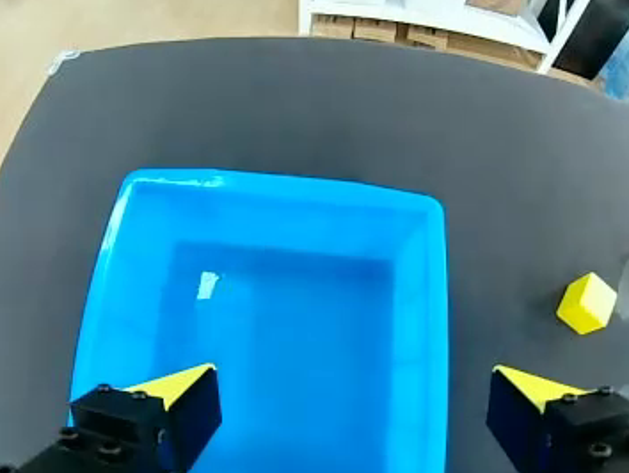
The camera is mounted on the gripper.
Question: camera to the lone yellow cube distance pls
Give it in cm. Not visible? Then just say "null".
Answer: I'd estimate 20.7 centimeters.

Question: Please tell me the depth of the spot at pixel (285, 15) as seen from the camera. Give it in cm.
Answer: Roughly 146.6 centimeters from the viewpoint.

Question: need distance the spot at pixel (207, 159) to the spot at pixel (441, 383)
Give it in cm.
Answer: It's about 22.5 centimeters.

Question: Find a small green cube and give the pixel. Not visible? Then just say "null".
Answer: null

